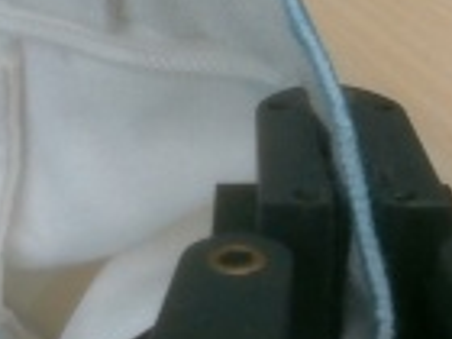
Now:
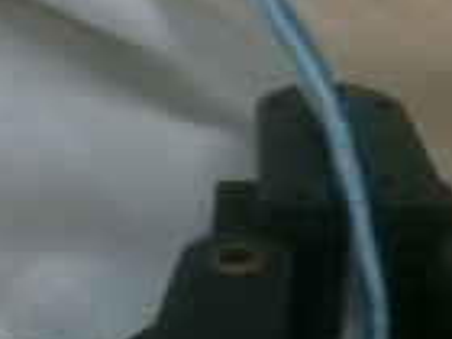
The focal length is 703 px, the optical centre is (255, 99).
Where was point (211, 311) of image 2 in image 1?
on the gripper
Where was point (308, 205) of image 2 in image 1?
on the gripper
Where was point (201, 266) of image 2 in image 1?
on the gripper
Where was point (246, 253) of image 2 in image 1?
on the gripper
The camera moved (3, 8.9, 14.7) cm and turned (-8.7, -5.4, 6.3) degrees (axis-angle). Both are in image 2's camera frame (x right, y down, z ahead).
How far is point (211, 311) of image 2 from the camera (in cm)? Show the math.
In image 1: it moves with the camera, so can't triangulate
Estimated depth: about 6.4 cm
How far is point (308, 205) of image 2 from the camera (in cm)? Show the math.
In image 1: it moves with the camera, so can't triangulate
Estimated depth: about 7.8 cm
